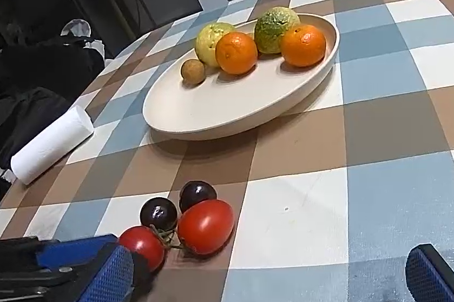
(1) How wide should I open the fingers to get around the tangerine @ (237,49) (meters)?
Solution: Looks like 0.040 meters.
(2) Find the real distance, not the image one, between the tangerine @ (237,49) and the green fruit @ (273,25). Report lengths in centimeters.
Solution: Roughly 4.3 centimeters.
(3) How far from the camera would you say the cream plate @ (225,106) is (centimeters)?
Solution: About 29.4 centimeters from the camera.
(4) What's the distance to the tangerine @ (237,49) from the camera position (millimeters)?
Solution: Roughly 300 millimeters from the viewpoint.
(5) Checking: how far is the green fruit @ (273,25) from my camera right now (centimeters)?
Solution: Maybe 30.3 centimeters.
